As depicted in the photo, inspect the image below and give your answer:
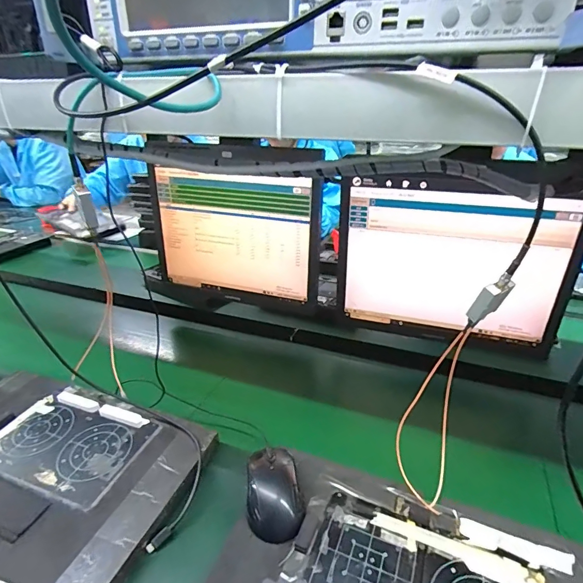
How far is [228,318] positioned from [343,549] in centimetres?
56.1

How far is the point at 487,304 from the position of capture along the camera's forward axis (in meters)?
0.353

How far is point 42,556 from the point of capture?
386mm

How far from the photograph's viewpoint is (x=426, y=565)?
0.380m

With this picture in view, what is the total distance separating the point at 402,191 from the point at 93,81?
1.438 feet

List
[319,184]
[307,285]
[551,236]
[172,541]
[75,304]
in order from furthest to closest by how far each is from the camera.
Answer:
[75,304] → [307,285] → [319,184] → [551,236] → [172,541]

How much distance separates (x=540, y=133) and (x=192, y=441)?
0.492 meters

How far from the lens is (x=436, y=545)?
1.300ft

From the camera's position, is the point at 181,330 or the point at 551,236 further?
the point at 181,330

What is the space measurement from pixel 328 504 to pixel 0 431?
17.32 inches

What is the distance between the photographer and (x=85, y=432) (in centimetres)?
51.8

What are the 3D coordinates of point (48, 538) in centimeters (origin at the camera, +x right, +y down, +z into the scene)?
(-25.3, 25.8, 40.2)

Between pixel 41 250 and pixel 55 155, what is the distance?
24.26 inches

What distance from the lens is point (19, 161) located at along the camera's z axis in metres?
1.662

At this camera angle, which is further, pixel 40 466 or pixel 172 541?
pixel 40 466

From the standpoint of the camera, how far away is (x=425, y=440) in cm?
55.0

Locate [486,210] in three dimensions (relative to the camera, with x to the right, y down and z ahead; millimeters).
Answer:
(297, -123, 603)

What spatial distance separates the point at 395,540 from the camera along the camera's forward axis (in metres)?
0.401

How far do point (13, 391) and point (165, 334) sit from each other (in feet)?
0.975

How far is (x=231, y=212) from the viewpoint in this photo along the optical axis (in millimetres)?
753

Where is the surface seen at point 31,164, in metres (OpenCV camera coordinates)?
(-1.098, -0.534, 1.668)

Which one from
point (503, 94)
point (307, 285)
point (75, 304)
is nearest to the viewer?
point (503, 94)

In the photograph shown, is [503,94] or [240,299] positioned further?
[240,299]
